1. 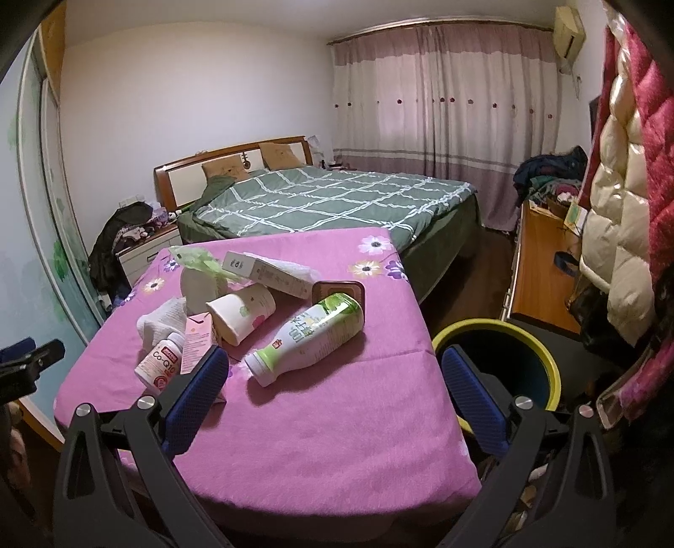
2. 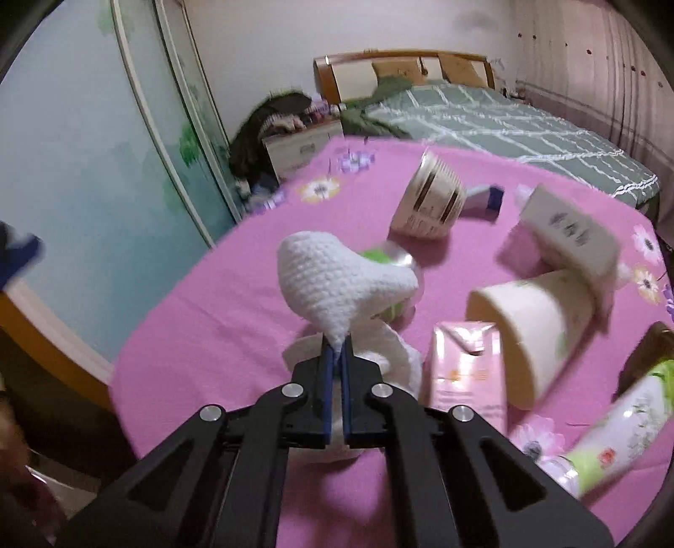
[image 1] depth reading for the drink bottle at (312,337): 28 centimetres
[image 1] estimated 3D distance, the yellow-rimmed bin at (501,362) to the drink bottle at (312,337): 37 centimetres
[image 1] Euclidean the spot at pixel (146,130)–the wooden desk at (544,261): 300 centimetres
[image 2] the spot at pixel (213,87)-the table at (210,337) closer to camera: the table at (210,337)
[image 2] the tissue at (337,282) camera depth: 11 centimetres
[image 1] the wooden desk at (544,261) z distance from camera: 80 centimetres
